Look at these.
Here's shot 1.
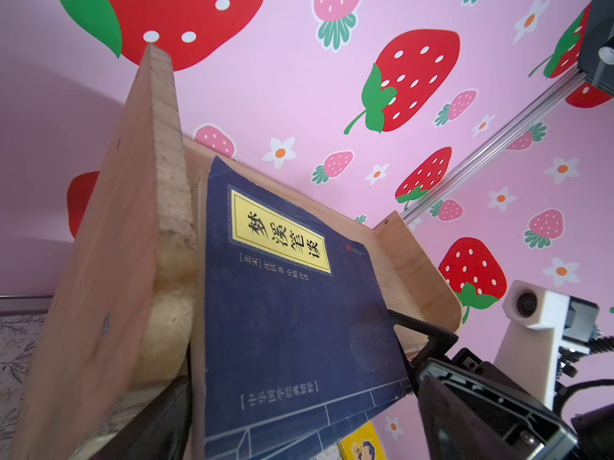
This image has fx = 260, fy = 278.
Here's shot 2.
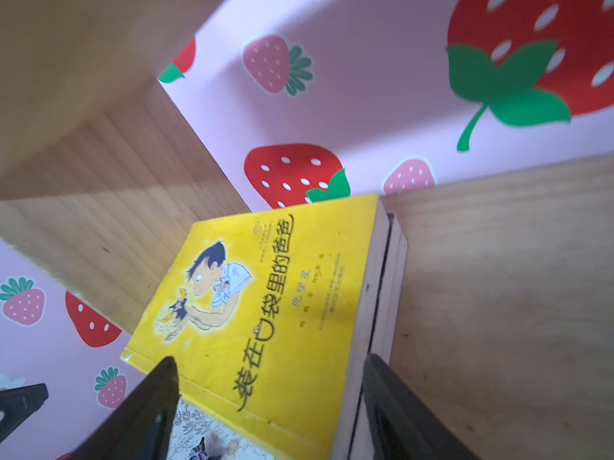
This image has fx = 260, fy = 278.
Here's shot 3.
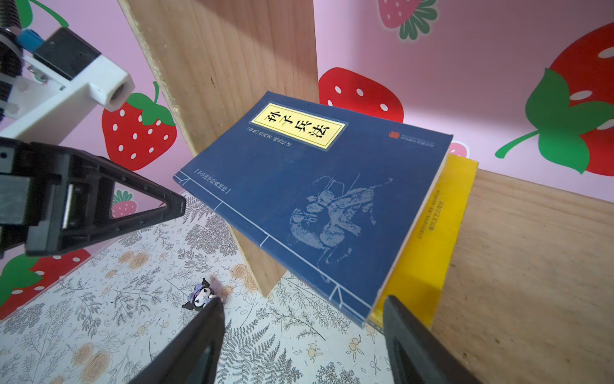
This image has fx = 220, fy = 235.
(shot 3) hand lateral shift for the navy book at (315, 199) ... Right by 0.9 centimetres
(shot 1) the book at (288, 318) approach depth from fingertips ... 4.5 centimetres
